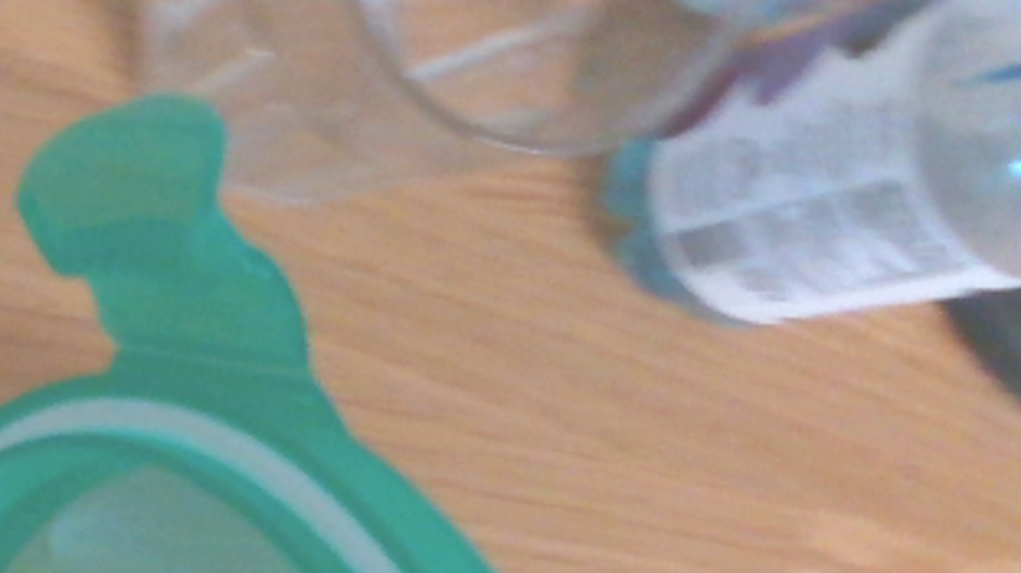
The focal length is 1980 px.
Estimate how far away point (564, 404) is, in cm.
49.7
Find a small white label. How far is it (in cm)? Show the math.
Location: (793, 207)
Edges: (800, 33), (845, 308)
Size in pixels = sqrt((845 - 800)**2 + (308 - 33)**2) = 279 px
Physical size ~ 6.0 cm
Distance = focal length * physical size / size in pixels = 1980 * 6.0 / 279 = 42.6 cm
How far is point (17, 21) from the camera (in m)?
0.451
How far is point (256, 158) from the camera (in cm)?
44.0
